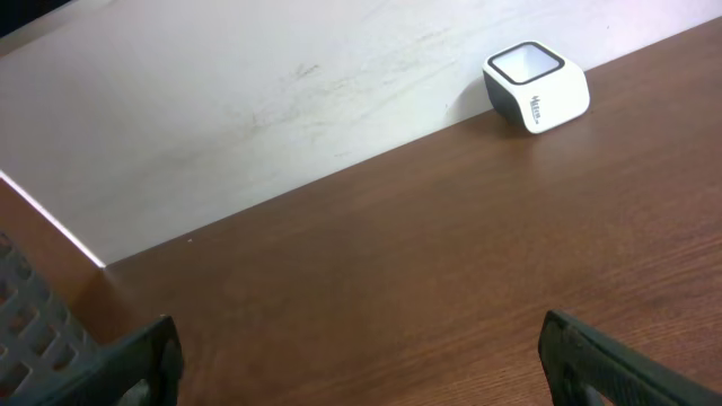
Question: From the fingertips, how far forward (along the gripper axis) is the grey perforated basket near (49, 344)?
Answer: Approx. 14.9 cm

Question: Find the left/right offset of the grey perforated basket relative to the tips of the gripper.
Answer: 26.1 cm to the left

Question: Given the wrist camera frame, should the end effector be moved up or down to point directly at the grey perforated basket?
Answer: Down

